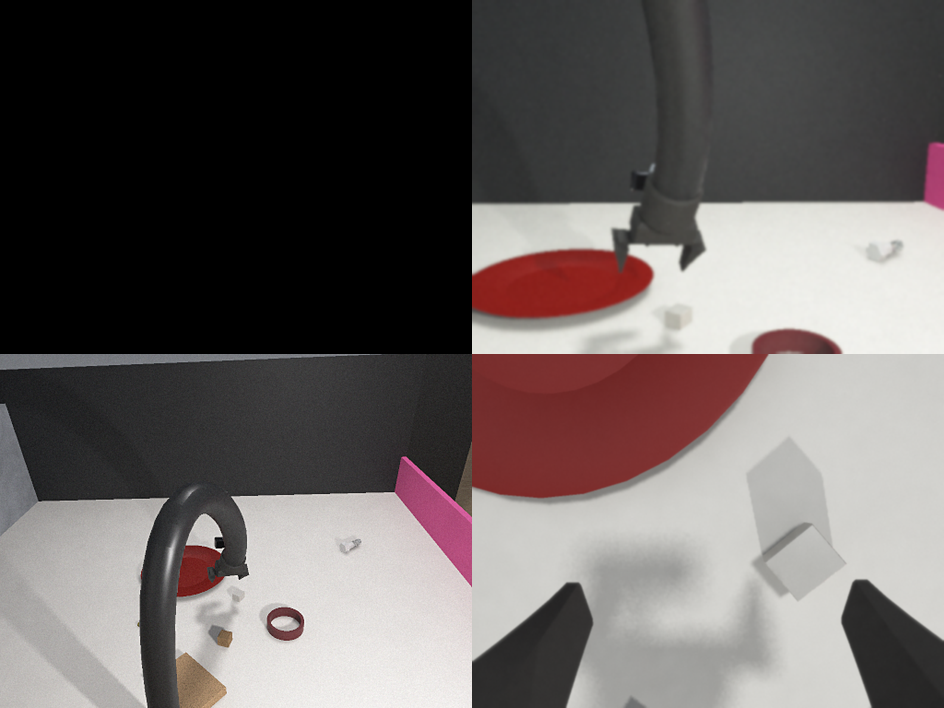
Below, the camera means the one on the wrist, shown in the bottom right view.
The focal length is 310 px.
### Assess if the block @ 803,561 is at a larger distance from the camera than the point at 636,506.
no

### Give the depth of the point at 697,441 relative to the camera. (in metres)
I'd say 0.159 m.

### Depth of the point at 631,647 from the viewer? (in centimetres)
It's roughly 17.0 cm from the lens.

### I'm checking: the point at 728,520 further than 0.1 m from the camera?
yes

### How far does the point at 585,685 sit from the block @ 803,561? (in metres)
They're about 0.141 m apart.

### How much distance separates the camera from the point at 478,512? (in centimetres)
It's about 17.7 cm away.

